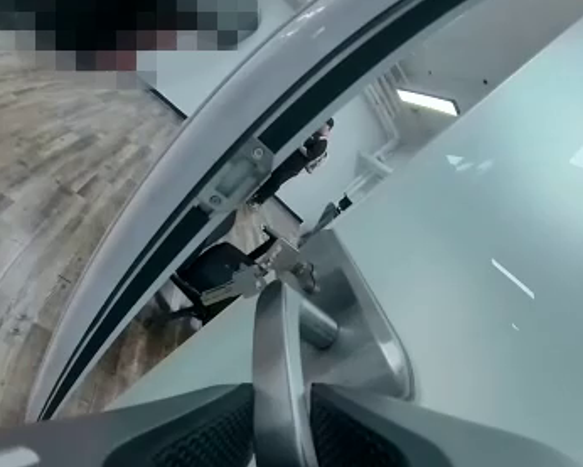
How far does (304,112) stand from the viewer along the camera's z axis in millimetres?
200

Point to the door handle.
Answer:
[277,381]

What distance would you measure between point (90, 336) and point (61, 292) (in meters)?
0.91

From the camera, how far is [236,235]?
8.273ft

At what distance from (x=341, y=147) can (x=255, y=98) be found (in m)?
4.39

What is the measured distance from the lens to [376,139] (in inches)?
170.61

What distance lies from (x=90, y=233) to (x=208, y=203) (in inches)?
54.53

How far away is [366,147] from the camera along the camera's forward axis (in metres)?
4.36

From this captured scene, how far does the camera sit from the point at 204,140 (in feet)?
0.61

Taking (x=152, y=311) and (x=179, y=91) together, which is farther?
(x=179, y=91)

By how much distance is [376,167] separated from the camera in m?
4.03

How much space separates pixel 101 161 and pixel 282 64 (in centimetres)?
203.8

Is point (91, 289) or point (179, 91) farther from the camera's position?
point (179, 91)

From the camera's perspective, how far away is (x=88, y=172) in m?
1.41

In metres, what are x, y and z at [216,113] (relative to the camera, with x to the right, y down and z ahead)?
(-0.056, -0.091, 0.180)

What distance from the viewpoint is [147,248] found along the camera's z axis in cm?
22.4

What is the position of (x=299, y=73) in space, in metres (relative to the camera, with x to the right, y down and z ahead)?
(0.006, -0.118, 0.174)

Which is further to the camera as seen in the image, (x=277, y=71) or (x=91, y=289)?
(x=91, y=289)
